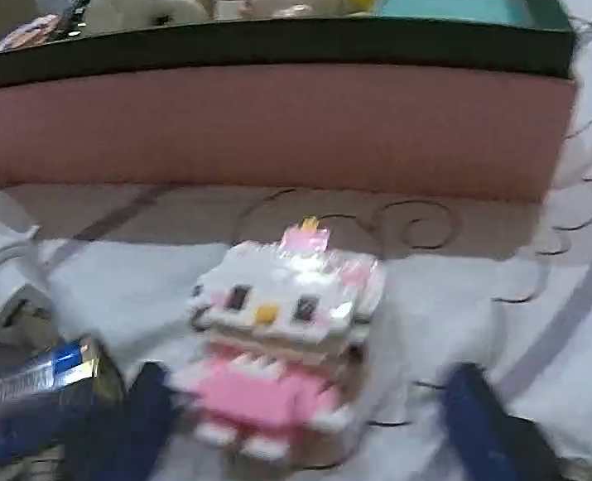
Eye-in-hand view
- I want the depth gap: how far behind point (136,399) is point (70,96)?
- 1.9 in
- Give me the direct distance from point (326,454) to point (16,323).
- 3.5 in
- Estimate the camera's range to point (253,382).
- 4.1 in
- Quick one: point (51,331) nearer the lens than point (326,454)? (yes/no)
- no
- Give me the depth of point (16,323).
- 5.0 in
